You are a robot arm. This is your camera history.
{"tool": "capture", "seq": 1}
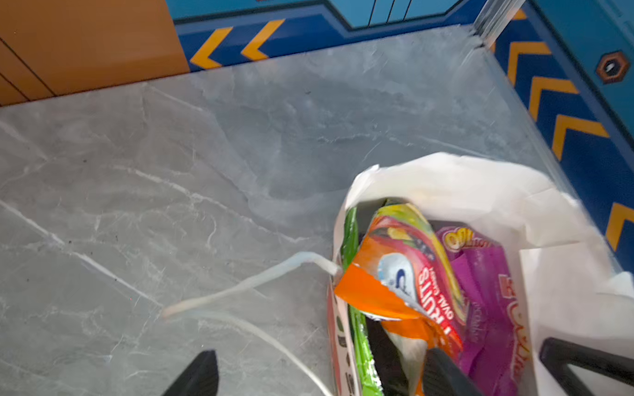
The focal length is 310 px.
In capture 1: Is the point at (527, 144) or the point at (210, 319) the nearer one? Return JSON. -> {"answer": "point at (210, 319)"}
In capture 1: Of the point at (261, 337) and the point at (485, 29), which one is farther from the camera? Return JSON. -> {"answer": "point at (485, 29)"}
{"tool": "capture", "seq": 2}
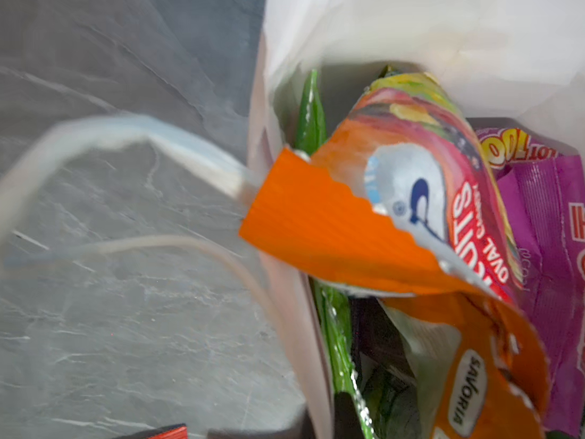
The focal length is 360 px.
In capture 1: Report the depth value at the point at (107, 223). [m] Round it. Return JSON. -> {"answer_m": 0.41}
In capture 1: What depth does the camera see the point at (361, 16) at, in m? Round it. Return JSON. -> {"answer_m": 0.54}
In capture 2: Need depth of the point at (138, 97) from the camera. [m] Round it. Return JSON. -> {"answer_m": 0.36}
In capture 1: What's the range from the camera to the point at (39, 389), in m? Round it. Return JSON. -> {"answer_m": 0.35}
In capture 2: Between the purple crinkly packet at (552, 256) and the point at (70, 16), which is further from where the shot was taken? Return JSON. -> {"answer": "point at (70, 16)"}
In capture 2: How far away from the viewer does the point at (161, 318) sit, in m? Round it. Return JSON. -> {"answer_m": 0.33}
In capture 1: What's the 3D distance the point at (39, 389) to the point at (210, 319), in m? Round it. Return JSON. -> {"answer_m": 0.18}
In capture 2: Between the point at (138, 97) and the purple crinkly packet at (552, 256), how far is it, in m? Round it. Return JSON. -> {"answer_m": 0.36}
